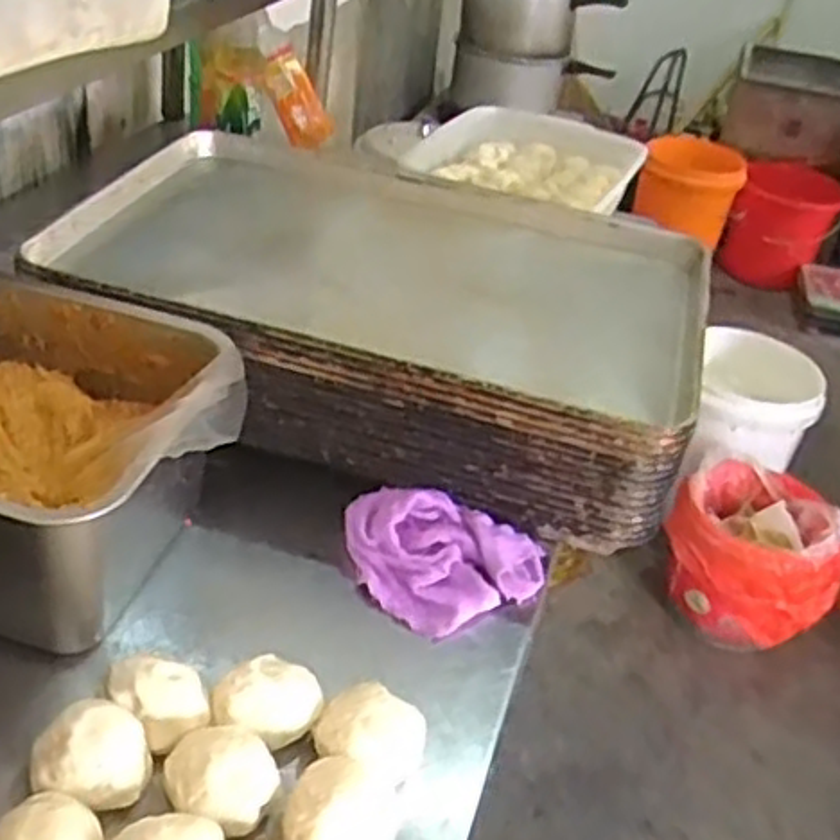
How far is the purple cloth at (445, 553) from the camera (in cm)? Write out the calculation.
Edge pixels: (348, 505), (533, 599)
True span ≈ 16.8 cm
Apparent span = √((533 - 348)² + (599 - 505)²) = 208 px
Focal length ≈ 1020 px
Depth = focal length · true span / apparent span = 1020 · 16.8 / 208 = 82.4 cm
